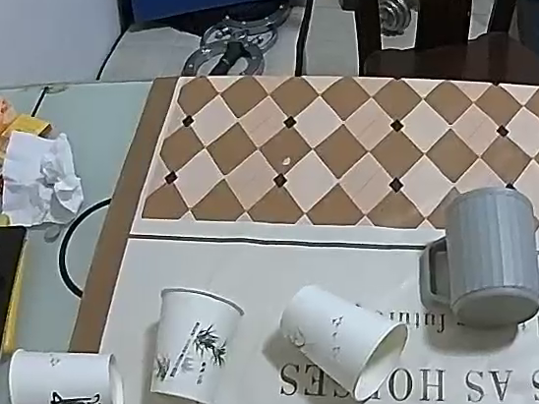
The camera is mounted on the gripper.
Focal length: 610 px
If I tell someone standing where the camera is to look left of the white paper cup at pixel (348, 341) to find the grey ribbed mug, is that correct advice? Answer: no
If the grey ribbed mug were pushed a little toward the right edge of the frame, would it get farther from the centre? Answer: yes
